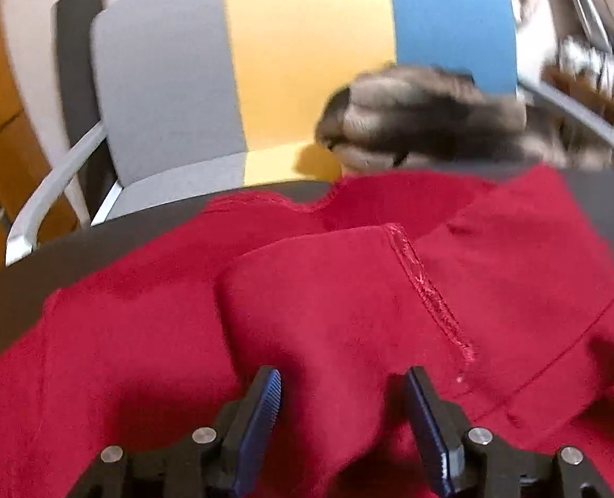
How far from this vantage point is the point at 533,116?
0.46m

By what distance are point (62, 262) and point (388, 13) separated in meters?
0.80

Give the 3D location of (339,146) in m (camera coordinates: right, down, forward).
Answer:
(0.057, -0.195, 0.589)

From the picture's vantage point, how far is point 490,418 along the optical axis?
10.6cm

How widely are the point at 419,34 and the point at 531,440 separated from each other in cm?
83.8

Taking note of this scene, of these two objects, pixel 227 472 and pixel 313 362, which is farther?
pixel 313 362

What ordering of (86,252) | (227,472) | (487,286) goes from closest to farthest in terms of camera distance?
(227,472), (487,286), (86,252)

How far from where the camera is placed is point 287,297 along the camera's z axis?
0.451 ft

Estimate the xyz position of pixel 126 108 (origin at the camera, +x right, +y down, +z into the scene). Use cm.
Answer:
(-48.8, -38.4, 71.2)

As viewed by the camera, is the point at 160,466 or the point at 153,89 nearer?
the point at 160,466

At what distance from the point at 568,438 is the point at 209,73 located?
0.87m

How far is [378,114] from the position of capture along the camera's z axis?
50.9cm

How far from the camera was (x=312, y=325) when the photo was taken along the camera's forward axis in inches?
5.06

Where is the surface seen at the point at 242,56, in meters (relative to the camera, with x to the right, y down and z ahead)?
(-0.163, -0.463, 0.668)

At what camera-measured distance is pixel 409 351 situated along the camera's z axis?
0.13m

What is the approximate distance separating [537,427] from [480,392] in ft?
0.11

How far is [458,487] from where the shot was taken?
0.06 metres

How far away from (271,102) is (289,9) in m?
0.25

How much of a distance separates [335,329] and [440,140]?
1.490ft

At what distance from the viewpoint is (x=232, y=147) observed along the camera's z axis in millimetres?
795

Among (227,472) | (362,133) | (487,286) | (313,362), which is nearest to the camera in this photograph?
(227,472)

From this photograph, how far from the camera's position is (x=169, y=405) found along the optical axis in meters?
0.13

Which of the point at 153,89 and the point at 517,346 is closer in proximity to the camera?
the point at 517,346
